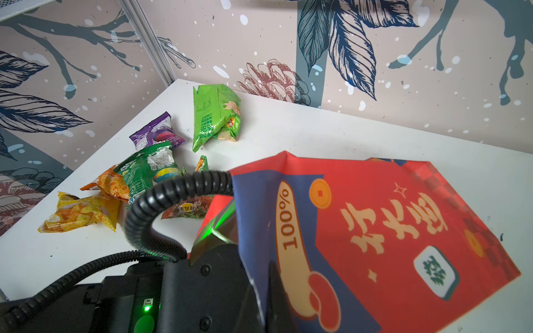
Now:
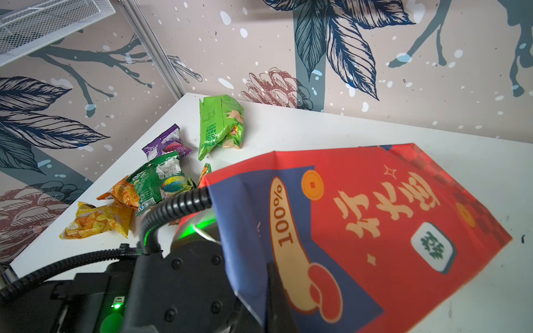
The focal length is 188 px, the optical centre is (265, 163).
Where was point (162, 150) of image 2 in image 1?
[153, 139]
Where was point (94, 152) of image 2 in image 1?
[74, 137]
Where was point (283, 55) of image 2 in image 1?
[283, 46]
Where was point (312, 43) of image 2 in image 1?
[315, 37]
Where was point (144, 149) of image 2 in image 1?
[131, 137]
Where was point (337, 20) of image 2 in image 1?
[342, 15]
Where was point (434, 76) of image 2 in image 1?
[430, 80]
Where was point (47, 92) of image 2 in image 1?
[19, 68]
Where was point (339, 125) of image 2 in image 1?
[336, 123]
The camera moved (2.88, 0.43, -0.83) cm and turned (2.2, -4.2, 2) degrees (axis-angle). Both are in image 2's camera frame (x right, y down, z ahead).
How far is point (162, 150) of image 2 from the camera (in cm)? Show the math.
Match in image 1: (153, 139)
Lens distortion: small
Corrected for the turn = (153, 139) rotated by (-2.2, 4.2, -2) degrees = (171, 151)
Shift in x = 171 − 162 = 9 px, too small to triangulate
Estimated depth ≈ 53.9 cm
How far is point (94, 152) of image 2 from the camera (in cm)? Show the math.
Match in image 1: (74, 137)
Lens distortion: small
Corrected for the turn = (74, 137) rotated by (-2.2, 4.2, -2) degrees = (100, 152)
Shift in x = 100 − 94 = 6 px, too small to triangulate
Estimated depth ≈ 63.6 cm
